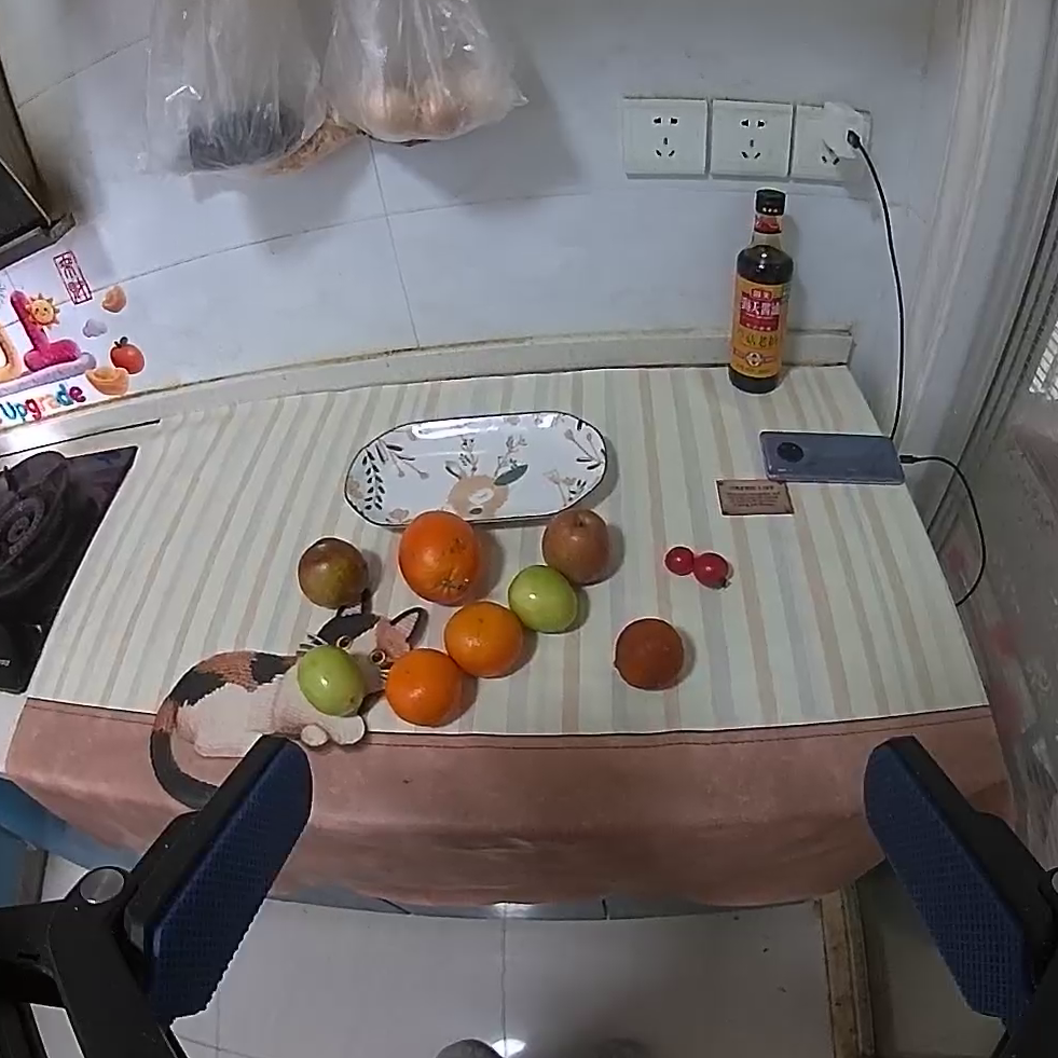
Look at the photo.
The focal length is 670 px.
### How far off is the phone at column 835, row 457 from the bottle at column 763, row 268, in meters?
Roughly 0.219 meters in a straight line.

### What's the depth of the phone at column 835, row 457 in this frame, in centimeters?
That's 68.8 centimeters.

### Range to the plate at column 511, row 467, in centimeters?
I'd say 70.2 centimeters.

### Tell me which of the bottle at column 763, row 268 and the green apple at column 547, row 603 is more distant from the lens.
The bottle, it's more distant.

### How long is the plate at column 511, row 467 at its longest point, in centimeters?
It's about 28.0 centimeters long.

